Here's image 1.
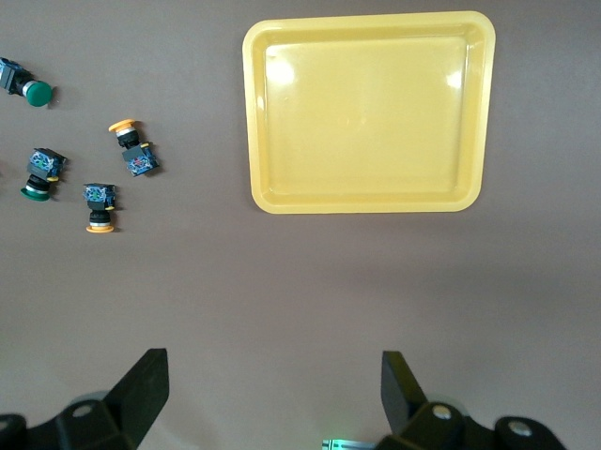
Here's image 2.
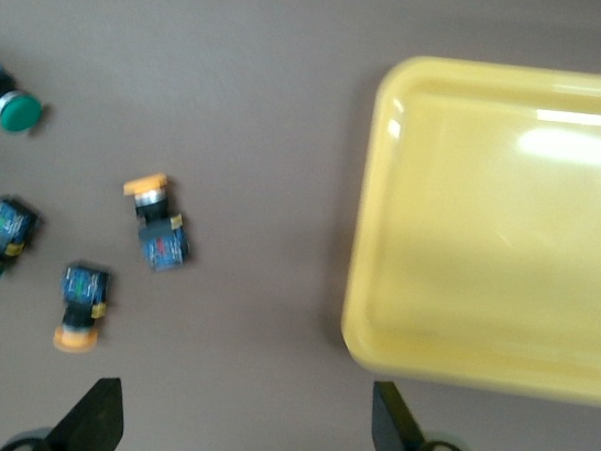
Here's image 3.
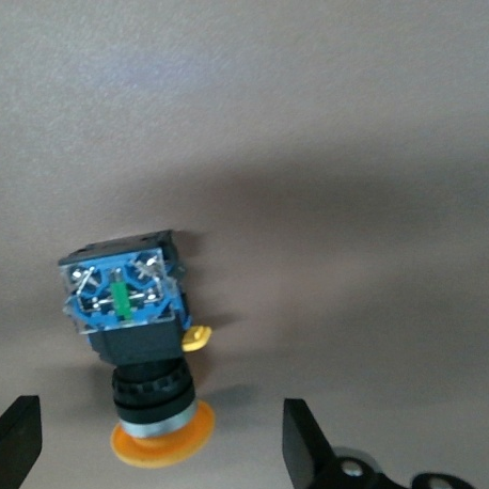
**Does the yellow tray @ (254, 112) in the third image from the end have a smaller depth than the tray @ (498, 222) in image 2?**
nope

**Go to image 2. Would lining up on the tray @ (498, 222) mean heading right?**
yep

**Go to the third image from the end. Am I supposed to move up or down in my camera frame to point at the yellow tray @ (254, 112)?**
up

